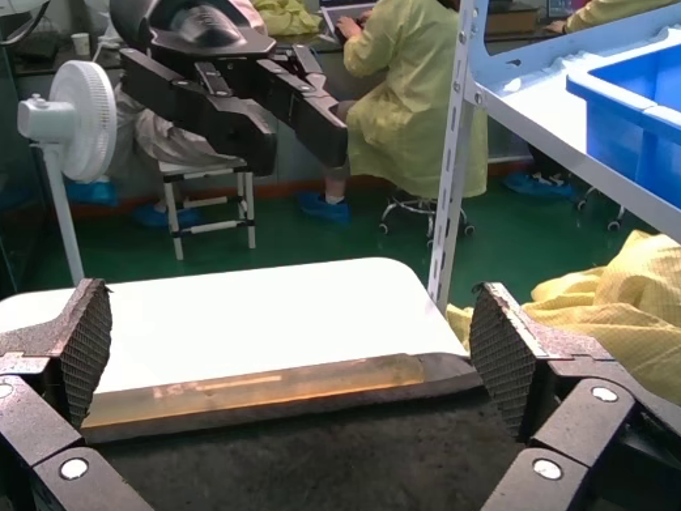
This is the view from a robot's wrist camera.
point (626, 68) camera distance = 0.45 meters
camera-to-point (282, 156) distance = 2.74 meters
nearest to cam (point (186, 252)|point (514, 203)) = point (186, 252)
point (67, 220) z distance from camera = 1.72 meters
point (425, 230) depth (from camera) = 2.65 meters
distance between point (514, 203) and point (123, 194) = 1.87 meters
